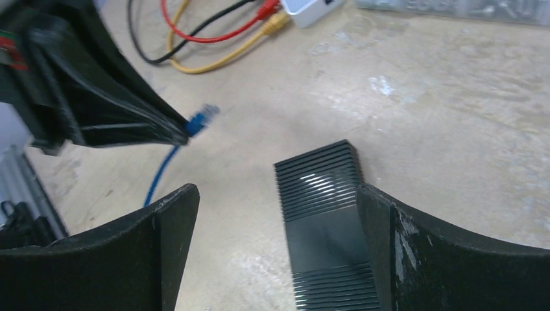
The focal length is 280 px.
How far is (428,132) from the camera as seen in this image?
0.212 m

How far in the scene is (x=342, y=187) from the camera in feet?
0.674

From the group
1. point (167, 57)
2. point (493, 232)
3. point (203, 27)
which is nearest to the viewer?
point (493, 232)

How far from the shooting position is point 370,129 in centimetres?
23.5

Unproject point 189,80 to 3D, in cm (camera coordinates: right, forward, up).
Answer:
(-12.0, 36.9, 10.4)

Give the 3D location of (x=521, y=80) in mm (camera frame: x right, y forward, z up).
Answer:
(167, 192, 55)

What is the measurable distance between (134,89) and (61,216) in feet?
1.178

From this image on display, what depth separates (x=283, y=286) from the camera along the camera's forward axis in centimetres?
23.5

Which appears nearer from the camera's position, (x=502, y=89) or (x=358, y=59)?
(x=502, y=89)

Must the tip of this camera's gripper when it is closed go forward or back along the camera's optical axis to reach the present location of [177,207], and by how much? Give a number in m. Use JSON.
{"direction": "back", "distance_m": 0.028}

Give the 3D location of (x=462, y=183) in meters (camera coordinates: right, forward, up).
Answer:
(0.126, 0.193, -0.017)

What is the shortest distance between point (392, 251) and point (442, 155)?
133mm

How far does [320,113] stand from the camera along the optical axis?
0.261 m

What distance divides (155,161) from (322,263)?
257 mm

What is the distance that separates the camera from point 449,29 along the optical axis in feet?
0.736

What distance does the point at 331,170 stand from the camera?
0.212 m

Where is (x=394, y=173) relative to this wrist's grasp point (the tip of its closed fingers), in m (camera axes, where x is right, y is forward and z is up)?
(0.090, 0.068, 0.015)

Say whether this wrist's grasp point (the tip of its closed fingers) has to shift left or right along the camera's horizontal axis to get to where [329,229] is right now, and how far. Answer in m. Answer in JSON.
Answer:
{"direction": "right", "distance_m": 0.038}

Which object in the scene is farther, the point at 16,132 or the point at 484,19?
the point at 16,132

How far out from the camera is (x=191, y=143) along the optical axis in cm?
33.4

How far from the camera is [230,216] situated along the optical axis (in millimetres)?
280

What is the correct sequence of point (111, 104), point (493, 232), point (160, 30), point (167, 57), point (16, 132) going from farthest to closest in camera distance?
1. point (16, 132)
2. point (160, 30)
3. point (167, 57)
4. point (111, 104)
5. point (493, 232)

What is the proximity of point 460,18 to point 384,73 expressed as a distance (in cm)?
6.9

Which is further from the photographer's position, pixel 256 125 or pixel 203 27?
pixel 203 27

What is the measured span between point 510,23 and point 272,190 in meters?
0.226

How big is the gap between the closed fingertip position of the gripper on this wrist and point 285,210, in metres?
0.077

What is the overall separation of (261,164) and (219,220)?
0.071 m
